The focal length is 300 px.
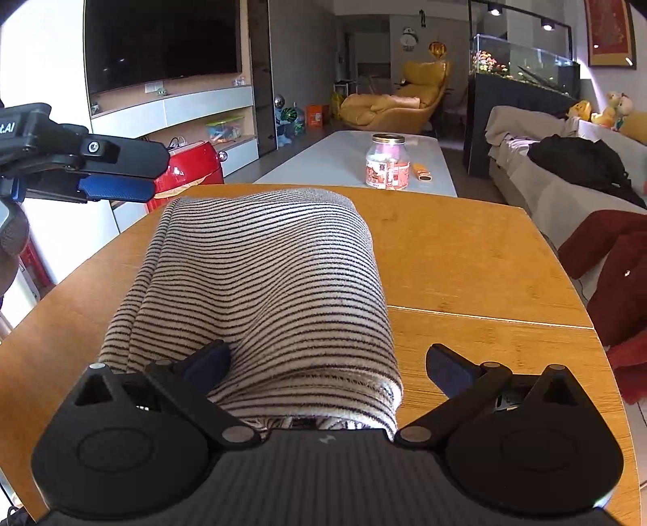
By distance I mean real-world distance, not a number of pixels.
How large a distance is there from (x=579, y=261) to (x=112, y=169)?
3.261 feet

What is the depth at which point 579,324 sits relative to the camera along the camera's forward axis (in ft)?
0.647

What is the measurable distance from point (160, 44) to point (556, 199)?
7.927 feet

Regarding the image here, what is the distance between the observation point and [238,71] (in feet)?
7.268

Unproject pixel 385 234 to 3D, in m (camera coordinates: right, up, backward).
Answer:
(0.065, 0.045, -0.332)

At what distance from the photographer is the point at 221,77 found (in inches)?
83.06

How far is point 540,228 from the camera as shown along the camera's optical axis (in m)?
1.009

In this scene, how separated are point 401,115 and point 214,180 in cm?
178.7

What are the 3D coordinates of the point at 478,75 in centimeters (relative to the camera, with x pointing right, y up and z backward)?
(116.1, 151.7, -172.2)

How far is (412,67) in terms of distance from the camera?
226.1cm

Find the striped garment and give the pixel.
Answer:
(259,291)

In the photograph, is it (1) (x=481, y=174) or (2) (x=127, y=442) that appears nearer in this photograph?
(2) (x=127, y=442)

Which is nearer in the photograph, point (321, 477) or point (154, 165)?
point (321, 477)

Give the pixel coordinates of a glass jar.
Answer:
[386,162]

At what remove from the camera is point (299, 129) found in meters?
3.771

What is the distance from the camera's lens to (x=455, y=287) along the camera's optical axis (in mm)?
250

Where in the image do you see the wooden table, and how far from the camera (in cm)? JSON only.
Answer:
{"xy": [465, 259], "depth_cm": 28.5}

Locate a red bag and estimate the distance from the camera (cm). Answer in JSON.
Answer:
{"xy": [190, 170], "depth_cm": 71.6}

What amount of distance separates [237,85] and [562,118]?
9.077 feet

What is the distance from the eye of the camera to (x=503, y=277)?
258mm

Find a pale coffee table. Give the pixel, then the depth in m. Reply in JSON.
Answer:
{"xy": [336, 158], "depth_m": 1.074}

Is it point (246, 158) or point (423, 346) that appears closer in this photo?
point (423, 346)
